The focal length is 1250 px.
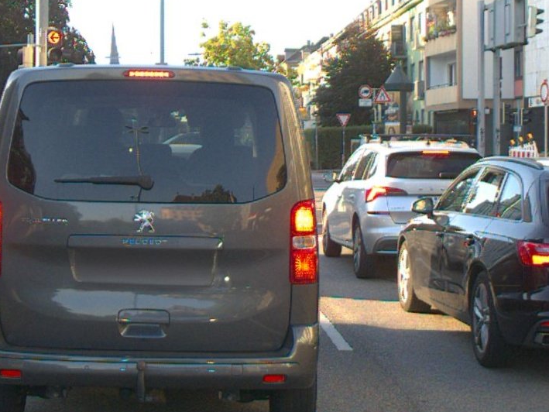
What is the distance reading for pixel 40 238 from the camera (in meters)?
6.23

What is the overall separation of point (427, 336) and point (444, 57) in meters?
66.0

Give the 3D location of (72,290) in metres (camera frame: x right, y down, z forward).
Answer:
(-1.01, 0.40, 6.21)

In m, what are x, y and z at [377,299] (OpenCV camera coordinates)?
(1.02, 0.88, 12.59)

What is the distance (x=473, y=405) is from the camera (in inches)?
301

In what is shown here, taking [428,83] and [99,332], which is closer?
[99,332]

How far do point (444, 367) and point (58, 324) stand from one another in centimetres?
352

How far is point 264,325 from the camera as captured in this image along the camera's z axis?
6352mm

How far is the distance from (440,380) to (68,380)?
3.02 metres

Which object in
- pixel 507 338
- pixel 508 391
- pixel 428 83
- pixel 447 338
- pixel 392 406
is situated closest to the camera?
pixel 392 406

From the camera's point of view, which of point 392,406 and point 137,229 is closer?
point 137,229

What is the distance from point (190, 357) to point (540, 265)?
297 centimetres

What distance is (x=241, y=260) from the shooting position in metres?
6.31

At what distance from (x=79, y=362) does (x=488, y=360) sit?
3802 millimetres

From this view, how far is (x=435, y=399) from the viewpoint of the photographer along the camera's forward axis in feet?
25.3

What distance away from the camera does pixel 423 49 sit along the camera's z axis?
245ft

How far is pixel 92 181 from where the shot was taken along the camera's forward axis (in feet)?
20.4

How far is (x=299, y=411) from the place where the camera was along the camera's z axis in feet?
21.2

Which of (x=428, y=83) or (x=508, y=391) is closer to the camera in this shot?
(x=508, y=391)

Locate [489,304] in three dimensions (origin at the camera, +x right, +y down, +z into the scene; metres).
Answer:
(1.51, 0.66, 8.98)

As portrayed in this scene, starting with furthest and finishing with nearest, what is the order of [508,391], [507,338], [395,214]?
[395,214], [507,338], [508,391]

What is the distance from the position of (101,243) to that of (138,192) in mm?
304

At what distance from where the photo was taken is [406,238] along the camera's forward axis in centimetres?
1208
